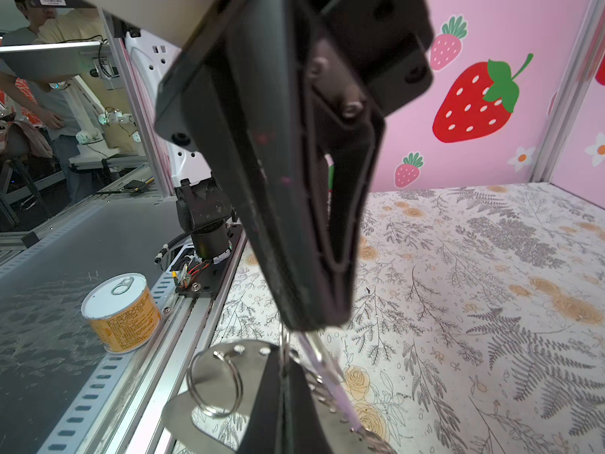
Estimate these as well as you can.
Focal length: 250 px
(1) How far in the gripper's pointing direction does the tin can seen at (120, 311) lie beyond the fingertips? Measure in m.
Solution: About 0.169 m.
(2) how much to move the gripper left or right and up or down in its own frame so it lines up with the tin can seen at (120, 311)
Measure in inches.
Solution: It's 7.7 in left and 5.6 in down in the gripper's frame.
